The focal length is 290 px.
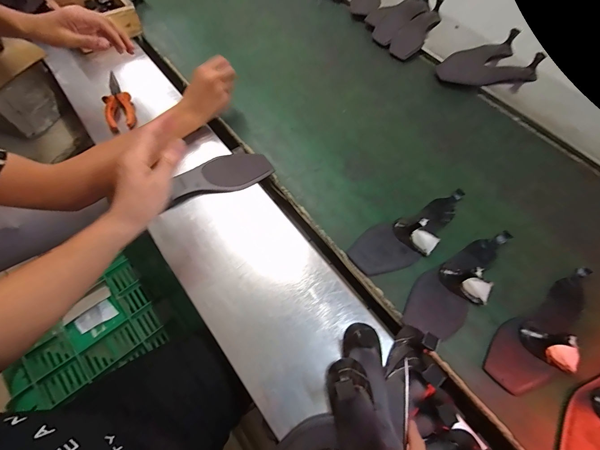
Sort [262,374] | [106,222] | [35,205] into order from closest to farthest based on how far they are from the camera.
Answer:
[106,222], [262,374], [35,205]

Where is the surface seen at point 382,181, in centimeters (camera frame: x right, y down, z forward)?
(16.2, -8.5, 57.2)

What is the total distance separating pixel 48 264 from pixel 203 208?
0.732 ft

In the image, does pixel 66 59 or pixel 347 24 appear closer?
pixel 66 59

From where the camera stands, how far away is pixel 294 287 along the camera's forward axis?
17.32 inches

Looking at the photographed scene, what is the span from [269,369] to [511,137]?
698mm

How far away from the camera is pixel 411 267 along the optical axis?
0.484 meters

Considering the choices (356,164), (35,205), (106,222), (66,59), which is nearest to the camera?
(106,222)

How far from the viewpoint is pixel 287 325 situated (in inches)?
16.37

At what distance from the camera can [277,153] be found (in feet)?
1.940

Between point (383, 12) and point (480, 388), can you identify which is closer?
point (480, 388)

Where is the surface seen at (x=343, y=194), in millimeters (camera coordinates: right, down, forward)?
(84, -58, 555)

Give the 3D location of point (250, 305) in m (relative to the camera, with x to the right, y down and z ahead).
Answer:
(-0.074, 0.119, 0.432)

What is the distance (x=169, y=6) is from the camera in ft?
2.798

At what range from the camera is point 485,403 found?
0.397m

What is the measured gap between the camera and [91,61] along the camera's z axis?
67.2 cm

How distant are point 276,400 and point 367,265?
24.0 cm

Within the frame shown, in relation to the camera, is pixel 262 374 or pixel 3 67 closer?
pixel 262 374

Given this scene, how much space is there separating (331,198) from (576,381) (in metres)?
0.452

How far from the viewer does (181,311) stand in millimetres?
636

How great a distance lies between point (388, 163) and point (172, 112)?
428 millimetres

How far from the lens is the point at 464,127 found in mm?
656

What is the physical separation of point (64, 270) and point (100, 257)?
0.035 meters
